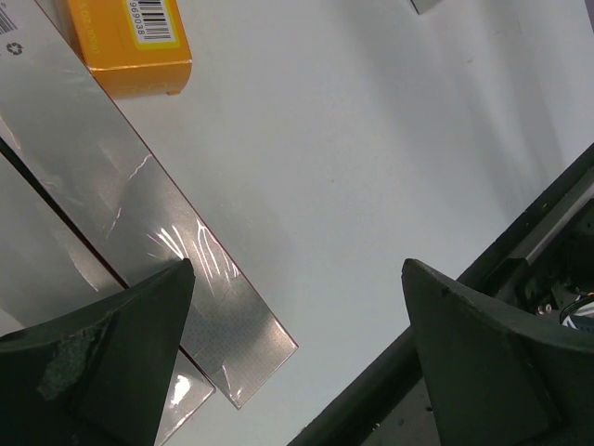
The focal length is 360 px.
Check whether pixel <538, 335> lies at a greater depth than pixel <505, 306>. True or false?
False
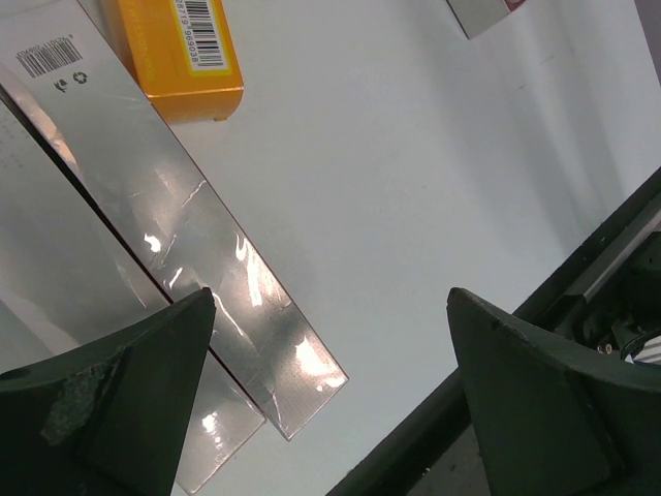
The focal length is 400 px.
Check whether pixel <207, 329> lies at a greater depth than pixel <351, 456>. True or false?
False
